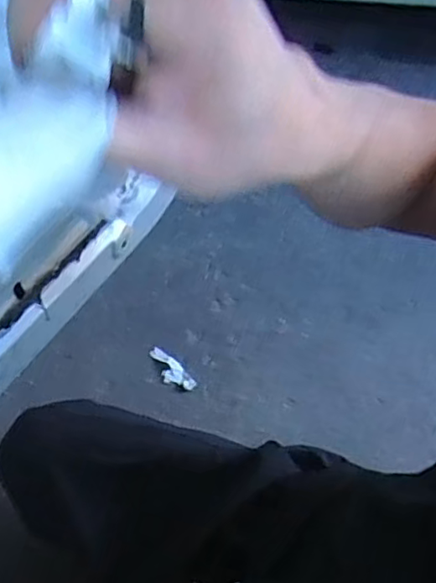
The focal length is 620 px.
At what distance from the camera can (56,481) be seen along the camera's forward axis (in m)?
0.73

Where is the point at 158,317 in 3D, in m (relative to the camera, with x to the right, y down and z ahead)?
(-0.121, 0.057, 1.228)

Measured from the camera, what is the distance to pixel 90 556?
2.242 ft

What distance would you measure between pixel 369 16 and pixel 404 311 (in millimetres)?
897

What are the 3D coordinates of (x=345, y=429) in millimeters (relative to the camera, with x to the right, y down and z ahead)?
(231, 256, 1124)

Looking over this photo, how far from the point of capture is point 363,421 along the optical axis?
1.14m

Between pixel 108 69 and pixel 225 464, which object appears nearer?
pixel 108 69

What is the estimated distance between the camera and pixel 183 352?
1171 mm

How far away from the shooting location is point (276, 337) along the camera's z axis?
1.26 m

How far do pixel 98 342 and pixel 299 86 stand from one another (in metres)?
0.95

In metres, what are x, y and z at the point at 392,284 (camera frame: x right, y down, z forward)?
(0.373, -0.007, 1.372)

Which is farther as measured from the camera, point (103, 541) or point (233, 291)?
point (233, 291)

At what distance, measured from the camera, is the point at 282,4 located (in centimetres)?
167.4

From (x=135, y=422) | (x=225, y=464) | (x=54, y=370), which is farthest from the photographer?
(x=54, y=370)

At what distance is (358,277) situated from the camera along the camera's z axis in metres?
1.36

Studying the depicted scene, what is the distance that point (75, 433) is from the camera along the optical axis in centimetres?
73.7

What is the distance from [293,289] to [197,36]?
3.778 feet

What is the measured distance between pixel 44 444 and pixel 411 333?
2.767ft

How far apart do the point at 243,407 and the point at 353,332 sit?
317mm

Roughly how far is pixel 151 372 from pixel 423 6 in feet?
4.38

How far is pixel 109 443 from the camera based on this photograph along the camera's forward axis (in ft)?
2.35

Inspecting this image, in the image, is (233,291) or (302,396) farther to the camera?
(233,291)

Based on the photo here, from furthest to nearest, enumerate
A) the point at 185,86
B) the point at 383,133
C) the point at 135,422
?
the point at 135,422
the point at 383,133
the point at 185,86
